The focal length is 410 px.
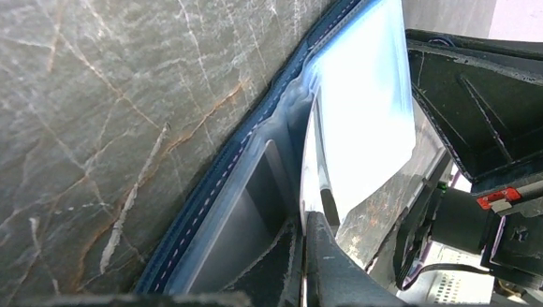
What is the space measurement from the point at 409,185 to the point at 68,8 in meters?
0.316

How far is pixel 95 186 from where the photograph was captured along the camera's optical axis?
83 mm

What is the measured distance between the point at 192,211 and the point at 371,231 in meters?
0.196

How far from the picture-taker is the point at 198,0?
0.305ft

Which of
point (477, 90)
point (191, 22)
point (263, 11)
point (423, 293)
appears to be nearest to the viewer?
point (191, 22)

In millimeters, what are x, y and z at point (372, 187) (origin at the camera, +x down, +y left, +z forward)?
(17, -49, 192)

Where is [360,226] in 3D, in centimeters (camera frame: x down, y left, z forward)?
(4.6, -5.6, 24.9)

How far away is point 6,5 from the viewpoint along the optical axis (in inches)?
2.48

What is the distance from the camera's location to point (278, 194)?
13.7cm

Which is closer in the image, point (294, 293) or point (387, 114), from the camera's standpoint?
point (294, 293)

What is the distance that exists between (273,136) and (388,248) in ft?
0.796

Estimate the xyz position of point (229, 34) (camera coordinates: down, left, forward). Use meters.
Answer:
(-0.030, 0.010, 0.104)

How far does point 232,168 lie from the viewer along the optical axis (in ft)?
0.370

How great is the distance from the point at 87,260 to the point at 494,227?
15.51 inches

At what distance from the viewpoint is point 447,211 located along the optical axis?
15.69 inches

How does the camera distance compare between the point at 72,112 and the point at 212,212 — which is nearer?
the point at 72,112

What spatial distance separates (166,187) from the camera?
0.099 meters

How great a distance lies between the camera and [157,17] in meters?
0.085

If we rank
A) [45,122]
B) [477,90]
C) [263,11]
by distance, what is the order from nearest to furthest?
[45,122]
[263,11]
[477,90]

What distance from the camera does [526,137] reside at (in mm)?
177

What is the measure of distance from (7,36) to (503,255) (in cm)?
40.9

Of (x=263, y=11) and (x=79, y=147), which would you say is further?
(x=263, y=11)

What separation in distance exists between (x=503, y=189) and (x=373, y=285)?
0.443 ft
